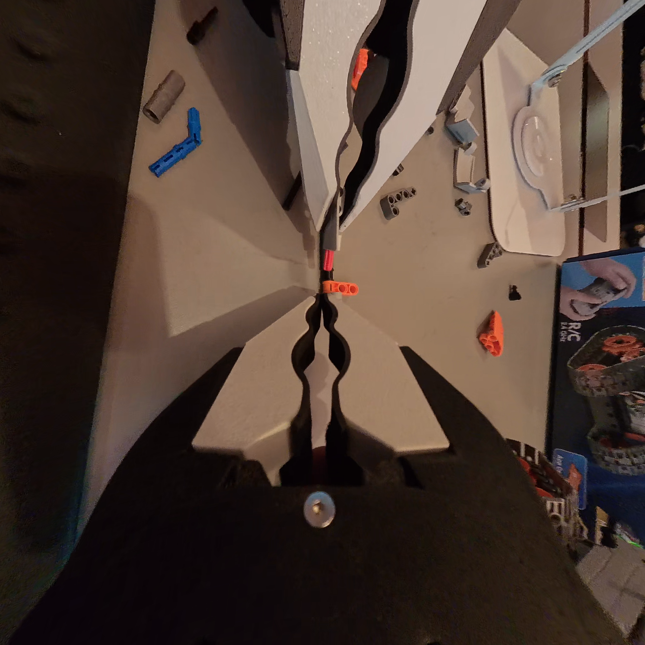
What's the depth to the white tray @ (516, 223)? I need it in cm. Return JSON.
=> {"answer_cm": 28.2}
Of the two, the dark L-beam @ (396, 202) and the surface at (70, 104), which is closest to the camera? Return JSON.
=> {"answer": "surface at (70, 104)"}
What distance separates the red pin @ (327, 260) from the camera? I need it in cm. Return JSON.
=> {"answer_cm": 14.7}
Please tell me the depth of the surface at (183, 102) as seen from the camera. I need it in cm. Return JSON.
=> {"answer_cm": 12.9}
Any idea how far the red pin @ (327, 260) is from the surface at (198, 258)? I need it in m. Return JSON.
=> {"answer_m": 0.065}
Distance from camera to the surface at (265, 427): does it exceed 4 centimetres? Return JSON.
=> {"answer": true}
